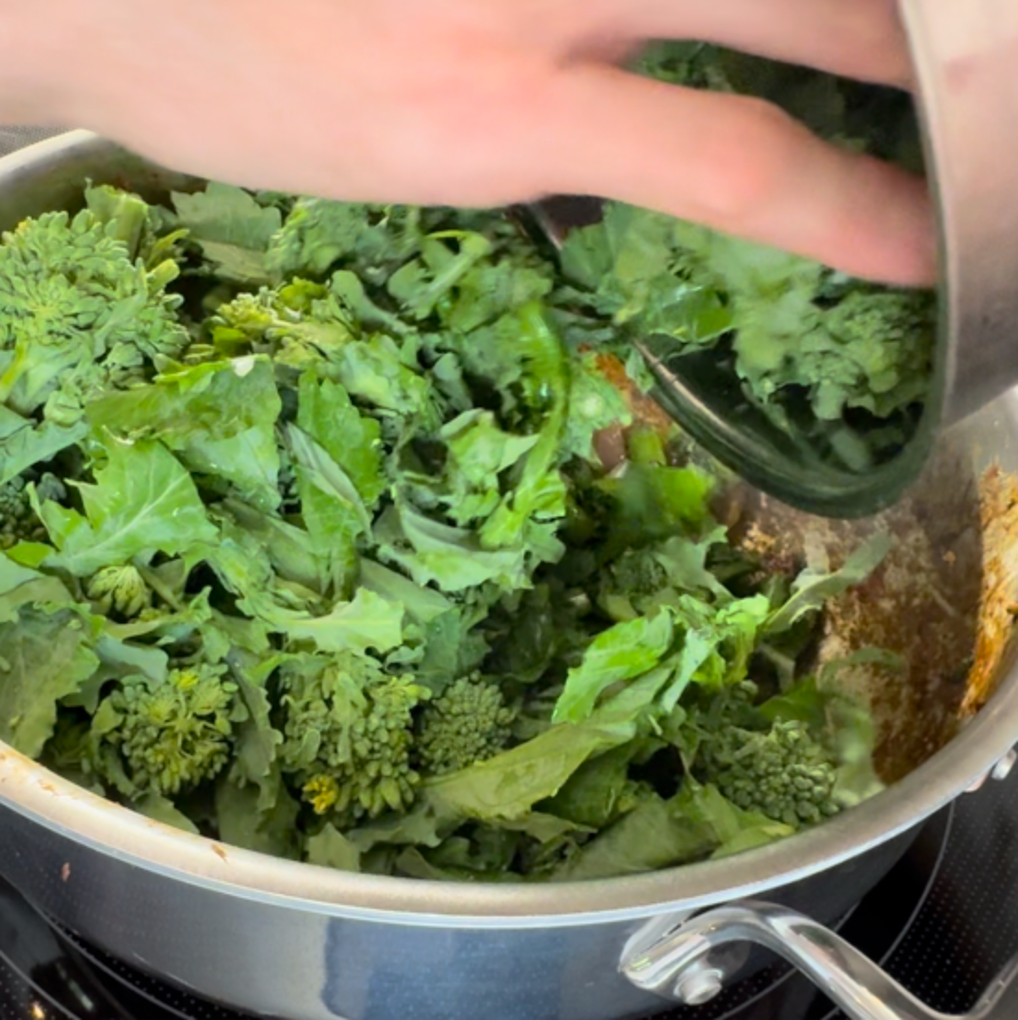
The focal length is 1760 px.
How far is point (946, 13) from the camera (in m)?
0.282
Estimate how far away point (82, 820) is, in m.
0.355
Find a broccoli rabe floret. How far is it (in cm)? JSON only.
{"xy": [350, 737], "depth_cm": 43.8}
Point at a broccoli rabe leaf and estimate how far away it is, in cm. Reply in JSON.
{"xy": [522, 772], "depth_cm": 43.9}
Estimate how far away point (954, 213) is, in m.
0.295
